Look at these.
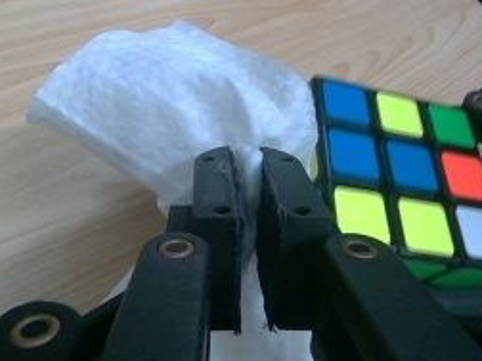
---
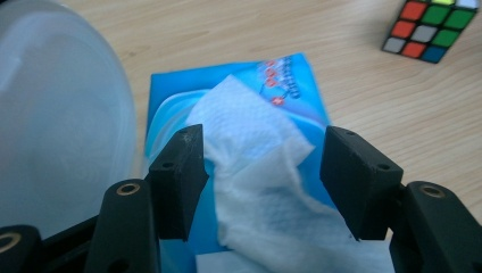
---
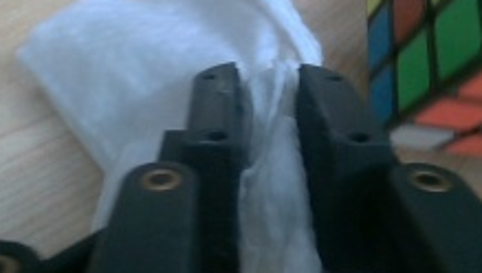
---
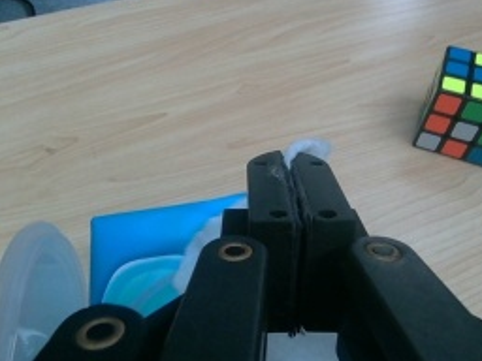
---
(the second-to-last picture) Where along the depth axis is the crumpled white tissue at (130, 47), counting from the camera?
11.2 cm
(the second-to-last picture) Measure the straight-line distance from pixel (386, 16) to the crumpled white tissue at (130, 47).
7.3 cm
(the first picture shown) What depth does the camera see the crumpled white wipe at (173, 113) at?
10.2 cm
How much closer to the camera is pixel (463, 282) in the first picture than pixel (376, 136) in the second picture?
8.5 cm
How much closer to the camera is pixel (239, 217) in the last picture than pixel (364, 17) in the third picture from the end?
20.5 cm
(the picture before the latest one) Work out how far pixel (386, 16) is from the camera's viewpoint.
13.5 cm
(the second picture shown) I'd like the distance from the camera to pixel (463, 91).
22.9 cm
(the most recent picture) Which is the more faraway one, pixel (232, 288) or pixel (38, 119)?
pixel (38, 119)
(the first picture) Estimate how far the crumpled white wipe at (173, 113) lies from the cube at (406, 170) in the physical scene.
6.9 cm
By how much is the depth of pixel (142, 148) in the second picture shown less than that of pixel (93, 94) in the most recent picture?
13.6 cm
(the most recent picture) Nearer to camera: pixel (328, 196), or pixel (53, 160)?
pixel (328, 196)
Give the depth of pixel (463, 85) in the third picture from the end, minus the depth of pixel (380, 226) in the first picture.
12.1 cm
